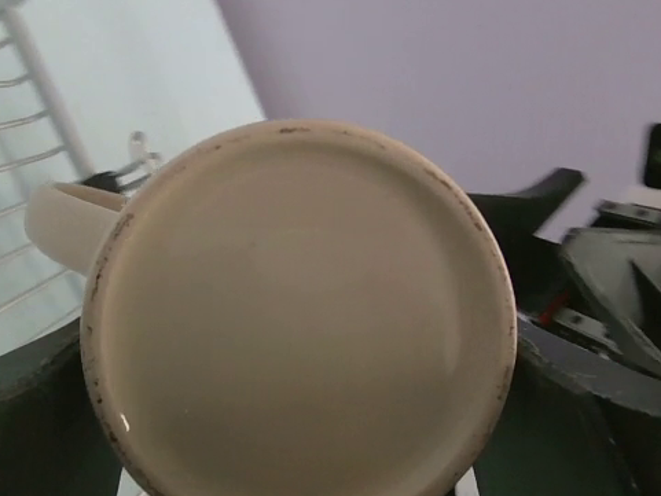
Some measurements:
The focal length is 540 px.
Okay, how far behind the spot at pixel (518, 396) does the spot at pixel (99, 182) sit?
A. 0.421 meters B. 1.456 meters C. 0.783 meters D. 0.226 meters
D. 0.226 meters

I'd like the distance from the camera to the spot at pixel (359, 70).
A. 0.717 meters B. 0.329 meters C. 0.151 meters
A. 0.717 meters

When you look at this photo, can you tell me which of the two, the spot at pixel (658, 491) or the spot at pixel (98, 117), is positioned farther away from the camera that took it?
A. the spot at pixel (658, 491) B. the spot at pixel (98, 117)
B. the spot at pixel (98, 117)

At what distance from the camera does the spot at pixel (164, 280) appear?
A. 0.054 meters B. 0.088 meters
B. 0.088 meters

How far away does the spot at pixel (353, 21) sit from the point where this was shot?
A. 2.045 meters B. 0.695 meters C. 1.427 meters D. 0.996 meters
B. 0.695 meters

